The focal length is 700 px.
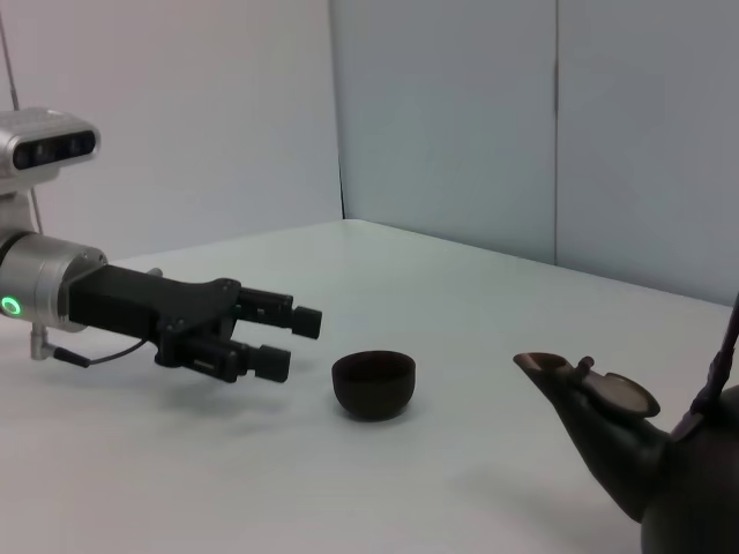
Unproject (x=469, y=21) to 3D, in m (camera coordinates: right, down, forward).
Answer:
(0.096, -0.269, 0.735)

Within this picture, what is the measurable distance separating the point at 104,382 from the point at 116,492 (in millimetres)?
151

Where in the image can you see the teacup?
(372, 382)

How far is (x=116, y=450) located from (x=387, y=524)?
0.173 m

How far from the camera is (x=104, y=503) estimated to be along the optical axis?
354 mm

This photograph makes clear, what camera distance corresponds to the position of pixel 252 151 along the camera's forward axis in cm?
90.0

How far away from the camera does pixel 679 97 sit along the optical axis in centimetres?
57.5

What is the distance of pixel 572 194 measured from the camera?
688mm

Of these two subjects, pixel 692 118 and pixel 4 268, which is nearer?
pixel 4 268

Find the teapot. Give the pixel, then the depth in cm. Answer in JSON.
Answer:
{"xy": [658, 463], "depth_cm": 24.5}

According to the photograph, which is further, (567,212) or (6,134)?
(567,212)

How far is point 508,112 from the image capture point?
0.724 m

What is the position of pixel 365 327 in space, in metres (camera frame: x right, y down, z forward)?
(-0.010, 0.040, 0.579)

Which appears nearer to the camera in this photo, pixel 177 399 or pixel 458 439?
pixel 458 439

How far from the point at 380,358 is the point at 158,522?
17.2cm

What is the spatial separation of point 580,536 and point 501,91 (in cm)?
51.5

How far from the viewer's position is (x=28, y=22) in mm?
721

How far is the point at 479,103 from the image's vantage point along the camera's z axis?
0.753m

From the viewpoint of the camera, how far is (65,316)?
44.1cm
